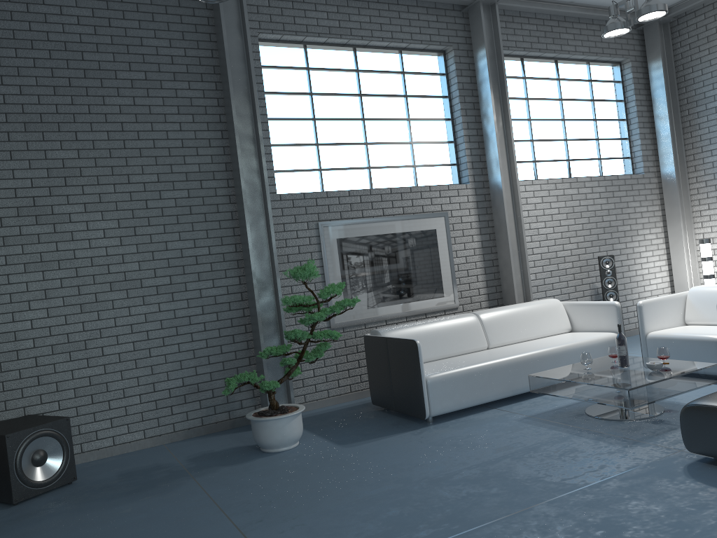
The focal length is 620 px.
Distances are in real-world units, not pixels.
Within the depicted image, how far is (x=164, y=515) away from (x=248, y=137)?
3144mm

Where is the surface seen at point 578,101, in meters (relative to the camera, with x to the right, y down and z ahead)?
(2.76, -2.09, 7.77)

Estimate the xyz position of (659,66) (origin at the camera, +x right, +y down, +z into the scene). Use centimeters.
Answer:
(379, -255, 781)

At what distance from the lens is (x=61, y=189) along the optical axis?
487cm

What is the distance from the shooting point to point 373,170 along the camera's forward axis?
20.9 feet

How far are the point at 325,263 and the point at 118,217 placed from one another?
1.86m

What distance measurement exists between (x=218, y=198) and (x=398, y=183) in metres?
1.98

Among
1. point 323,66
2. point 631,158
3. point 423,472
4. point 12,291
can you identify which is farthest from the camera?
point 631,158

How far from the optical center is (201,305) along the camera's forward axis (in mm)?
5315

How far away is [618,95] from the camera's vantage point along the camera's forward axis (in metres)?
8.12

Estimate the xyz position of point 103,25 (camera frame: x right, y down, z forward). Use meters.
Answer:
(-2.09, -1.99, 5.07)

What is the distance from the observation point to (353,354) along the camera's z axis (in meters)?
5.95

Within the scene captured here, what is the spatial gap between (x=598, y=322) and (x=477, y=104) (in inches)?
105

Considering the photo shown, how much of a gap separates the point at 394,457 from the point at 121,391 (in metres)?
2.36

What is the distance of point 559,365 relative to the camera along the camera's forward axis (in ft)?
17.3

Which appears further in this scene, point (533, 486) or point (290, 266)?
point (290, 266)

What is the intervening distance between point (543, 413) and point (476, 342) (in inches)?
43.3

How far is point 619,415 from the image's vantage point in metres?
4.34

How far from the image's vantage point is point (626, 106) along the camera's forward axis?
26.6 feet

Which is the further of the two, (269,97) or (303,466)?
(269,97)

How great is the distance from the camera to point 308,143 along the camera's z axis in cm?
605

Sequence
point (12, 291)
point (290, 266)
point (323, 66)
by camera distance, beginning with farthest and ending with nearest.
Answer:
point (323, 66) > point (290, 266) > point (12, 291)
